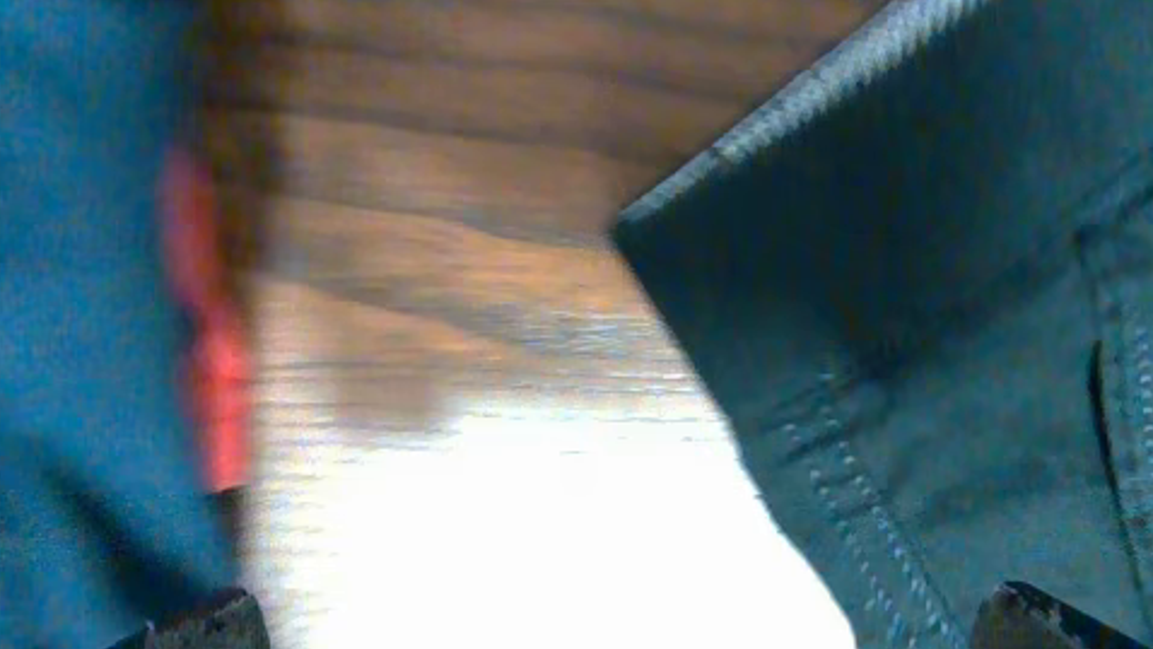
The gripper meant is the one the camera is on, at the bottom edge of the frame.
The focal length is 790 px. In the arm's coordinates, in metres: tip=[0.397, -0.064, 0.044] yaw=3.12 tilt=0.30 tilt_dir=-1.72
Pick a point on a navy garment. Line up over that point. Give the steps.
Navy garment: at (34, 539)
Where the gripper would land: (607, 478)
Offset right in the image ≈ -0.090 m
Offset up in the image ≈ -0.001 m
Image right, in the arm's axes = (cos(yaw), sin(yaw)) = (cos(3.12), sin(3.12)) = (-1.000, 0.022)
Image up, in the arm's axes = (-sin(yaw), cos(yaw)) = (-0.022, -1.000)
Move = offset right * image right + offset up * image up = -0.090 * (-1.000, 0.022) + (-0.001) * (-0.022, -1.000) = (0.090, -0.001) m
Target = tip + move = (0.397, -0.064) + (0.090, -0.001) = (0.487, -0.065) m
Length of the move = sqrt(0.090^2 + (-0.001)^2) = 0.090 m
Lined up before the move (within 0.02 m)? 0.090 >= 0.02, so no
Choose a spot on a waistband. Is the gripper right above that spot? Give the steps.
Waistband: at (1096, 27)
Where the gripper would land: (607, 478)
Offset right in the image ≈ 0.084 m
Offset up in the image ≈ 0.083 m
Image right, in the arm's axes = (cos(yaw), sin(yaw)) = (cos(3.12), sin(3.12)) = (-1.000, 0.022)
Image up, in the arm's axes = (-sin(yaw), cos(yaw)) = (-0.022, -1.000)
Move = offset right * image right + offset up * image up = 0.084 * (-1.000, 0.022) + 0.083 * (-0.022, -1.000) = (-0.086, -0.081) m
Target = tip + move = (0.397, -0.064) + (-0.086, -0.081) = (0.311, -0.145) m
Length of the move = sqrt((-0.086)^2 + (-0.081)^2) = 0.118 m
Lined up (within 0.02 m)? 0.118 >= 0.02, so no
